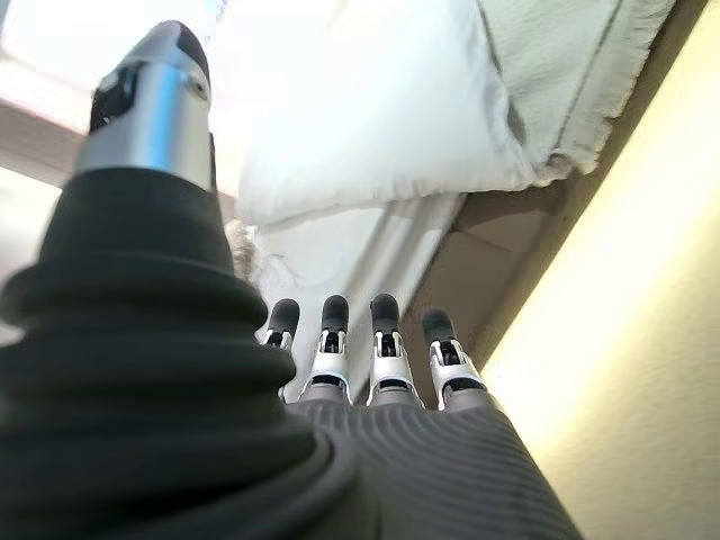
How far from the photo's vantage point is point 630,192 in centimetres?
61.6

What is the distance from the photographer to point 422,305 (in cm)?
71.4

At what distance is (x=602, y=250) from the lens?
0.642 meters

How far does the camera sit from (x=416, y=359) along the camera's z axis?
68.1cm

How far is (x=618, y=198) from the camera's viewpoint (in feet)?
2.000

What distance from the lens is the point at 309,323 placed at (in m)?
0.742
